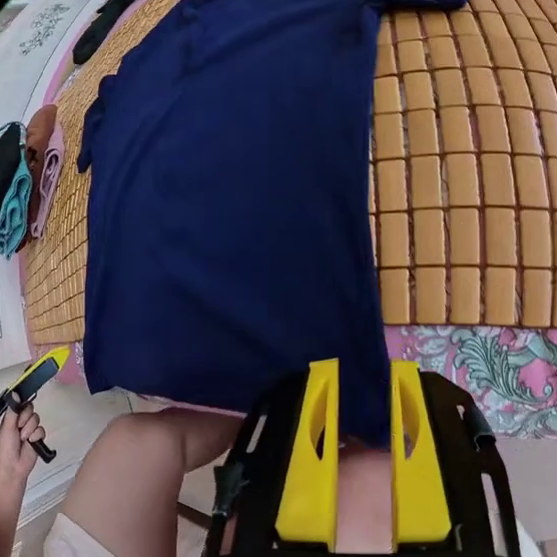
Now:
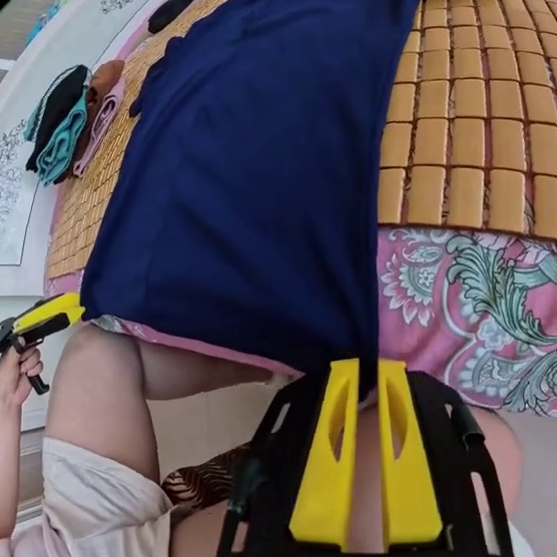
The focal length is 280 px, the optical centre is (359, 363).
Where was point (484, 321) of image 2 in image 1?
[487, 393]
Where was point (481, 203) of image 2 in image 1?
[478, 298]
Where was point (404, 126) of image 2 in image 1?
[399, 216]
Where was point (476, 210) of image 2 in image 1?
[474, 305]
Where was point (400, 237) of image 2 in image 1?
[411, 333]
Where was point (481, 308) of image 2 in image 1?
[483, 384]
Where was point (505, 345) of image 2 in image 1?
[505, 405]
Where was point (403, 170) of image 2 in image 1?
[406, 270]
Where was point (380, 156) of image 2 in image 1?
[382, 253]
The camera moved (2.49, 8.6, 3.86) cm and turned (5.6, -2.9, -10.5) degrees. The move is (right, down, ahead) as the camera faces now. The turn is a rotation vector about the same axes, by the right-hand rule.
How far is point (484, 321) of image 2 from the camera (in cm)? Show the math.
Match in image 1: (487, 393)
Lens distortion: too large to triangulate
Estimated depth: about 15.8 cm
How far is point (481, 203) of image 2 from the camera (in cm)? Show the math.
Match in image 1: (478, 298)
Lens distortion: too large to triangulate
Estimated depth: about 14.4 cm
